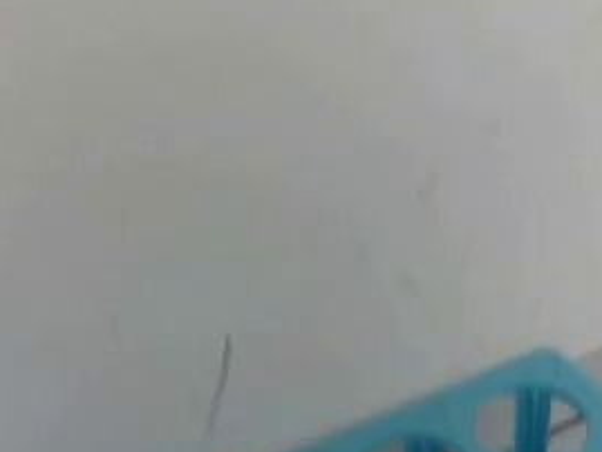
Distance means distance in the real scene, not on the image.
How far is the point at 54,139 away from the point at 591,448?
14.4 centimetres

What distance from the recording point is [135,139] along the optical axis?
1.008ft

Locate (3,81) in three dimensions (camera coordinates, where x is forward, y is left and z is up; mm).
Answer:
(283, 62, 30)

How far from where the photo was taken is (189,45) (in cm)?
30.4

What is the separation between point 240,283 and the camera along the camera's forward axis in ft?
1.13

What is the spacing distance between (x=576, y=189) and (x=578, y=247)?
0.068 feet

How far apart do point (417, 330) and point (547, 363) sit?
46mm

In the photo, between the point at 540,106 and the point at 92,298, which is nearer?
the point at 92,298

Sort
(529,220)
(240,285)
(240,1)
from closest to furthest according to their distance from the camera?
(240,1) → (240,285) → (529,220)

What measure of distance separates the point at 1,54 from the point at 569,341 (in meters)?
0.22

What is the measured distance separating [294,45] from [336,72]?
1.6 centimetres

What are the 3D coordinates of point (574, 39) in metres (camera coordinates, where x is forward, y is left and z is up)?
(0.369, -0.071, 0.048)

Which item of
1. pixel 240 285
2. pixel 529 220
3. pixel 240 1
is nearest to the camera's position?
pixel 240 1

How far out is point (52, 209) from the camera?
0.30 meters

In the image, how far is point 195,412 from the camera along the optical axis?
354 mm

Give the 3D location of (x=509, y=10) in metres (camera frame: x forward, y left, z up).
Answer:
(0.352, -0.051, 0.054)

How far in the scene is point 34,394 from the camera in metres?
0.32

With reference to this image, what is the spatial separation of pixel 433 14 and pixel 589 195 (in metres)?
0.09

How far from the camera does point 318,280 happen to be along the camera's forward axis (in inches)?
14.10

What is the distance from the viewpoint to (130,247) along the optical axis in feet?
1.05

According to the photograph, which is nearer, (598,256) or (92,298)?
(92,298)

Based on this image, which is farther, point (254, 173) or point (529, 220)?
point (529, 220)

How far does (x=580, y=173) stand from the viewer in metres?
0.40
